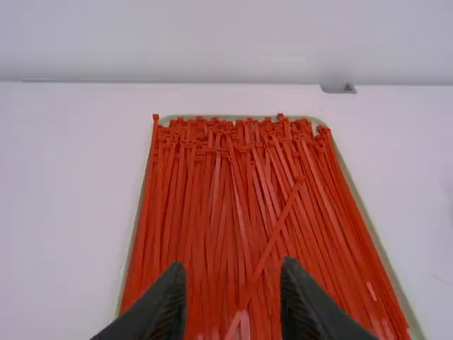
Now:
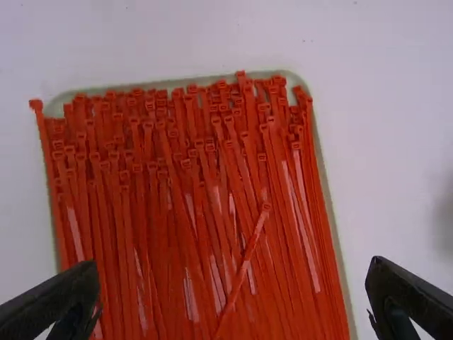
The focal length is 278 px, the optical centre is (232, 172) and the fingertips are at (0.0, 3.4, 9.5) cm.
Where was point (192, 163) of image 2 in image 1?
[246, 151]
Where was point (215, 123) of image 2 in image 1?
[263, 135]
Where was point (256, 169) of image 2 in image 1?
[292, 159]
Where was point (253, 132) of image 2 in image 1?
[289, 142]
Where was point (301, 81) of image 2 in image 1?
[321, 122]
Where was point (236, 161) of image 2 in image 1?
[277, 152]
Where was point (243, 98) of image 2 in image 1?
[281, 124]
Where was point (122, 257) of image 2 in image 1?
[188, 197]
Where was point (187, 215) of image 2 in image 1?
[240, 178]
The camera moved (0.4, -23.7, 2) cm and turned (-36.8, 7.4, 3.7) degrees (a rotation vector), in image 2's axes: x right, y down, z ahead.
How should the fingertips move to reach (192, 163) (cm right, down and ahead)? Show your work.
Same point in image 1: (246, 151)
Lens distortion: small
With the camera's turn undone = (246, 151) rotated by (36.8, -7.4, -3.7) degrees = (198, -71)
Disparity in y = -71 - 163 = -234 px
Pixels from centre = -71 - 172 = -243 px
Depth = (focal length * move down - pixels from centre * move ahead) / disparity = (278 * (-23.7) - (-243) * 2) / (-234) = (-6588.6 - (-486)) / (-234) = -6102.6 / (-234) = 26.1 cm
Right of the camera = (x - centre x) * depth / focal length = (192 - 232) * 26.1 / 278 = -3.8 cm
Down from the camera = (y - centre y) * depth / focal length = (163 - 172) * 26.1 / 278 = -0.8 cm
Offset = (right, down, depth) - fingertips = (-3.8, -0.8, 26.1) - (0.0, 3.4, 9.5) = (-3.8, -4.2, 16.6) cm
Between the fingers? no
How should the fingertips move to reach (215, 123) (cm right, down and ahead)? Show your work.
Same point in image 1: (263, 135)
Lens distortion: small
With the camera's turn undone = (263, 135) rotated by (36.8, -7.4, -3.7) degrees = (220, -101)
Disparity in y = -101 - 123 = -224 px
Pixels from centre = -101 - 172 = -273 px
Depth = (focal length * move down - pixels from centre * move ahead) / disparity = (278 * (-23.7) - (-273) * 2) / (-224) = (-6588.6 - (-546)) / (-224) = -6042.6 / (-224) = 27.0 cm
Right of the camera = (x - centre x) * depth / focal length = (215 - 232) * 27.0 / 278 = -1.7 cm
Down from the camera = (y - centre y) * depth / focal length = (123 - 172) * 27.0 / 278 = -4.8 cm
Offset = (right, down, depth) - fingertips = (-1.7, -4.8, 27.0) - (0.0, 3.4, 9.5) = (-1.7, -8.2, 17.5) cm
Between the fingers? no
